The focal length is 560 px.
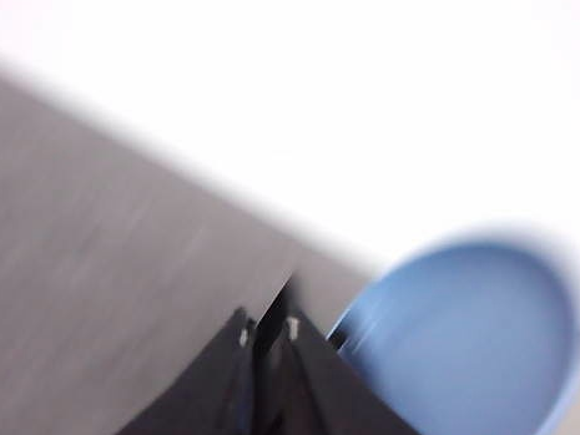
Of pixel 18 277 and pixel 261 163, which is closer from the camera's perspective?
pixel 18 277

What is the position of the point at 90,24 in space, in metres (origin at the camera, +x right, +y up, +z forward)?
(-0.236, 0.229, 0.654)

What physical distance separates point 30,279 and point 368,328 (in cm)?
23.9

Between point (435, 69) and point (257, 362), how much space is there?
0.423 meters

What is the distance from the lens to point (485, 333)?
1.245 ft

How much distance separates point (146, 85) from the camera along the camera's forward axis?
2.239 ft

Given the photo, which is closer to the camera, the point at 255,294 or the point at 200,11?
the point at 255,294

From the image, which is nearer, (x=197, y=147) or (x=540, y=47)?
(x=540, y=47)

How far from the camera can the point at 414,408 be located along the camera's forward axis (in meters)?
0.372

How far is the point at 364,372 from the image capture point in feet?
1.310

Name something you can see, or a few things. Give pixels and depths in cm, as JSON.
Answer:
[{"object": "blue plate", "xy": [477, 359], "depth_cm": 36.6}]

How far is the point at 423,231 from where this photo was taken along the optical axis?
0.743 m

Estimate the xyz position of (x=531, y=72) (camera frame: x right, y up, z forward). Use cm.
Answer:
(26.9, 16.2, 63.9)

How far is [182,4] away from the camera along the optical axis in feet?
2.146

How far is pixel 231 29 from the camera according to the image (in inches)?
26.24

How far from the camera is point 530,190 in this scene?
694mm

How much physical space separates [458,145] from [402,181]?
81 millimetres

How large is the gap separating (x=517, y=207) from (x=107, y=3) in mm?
549
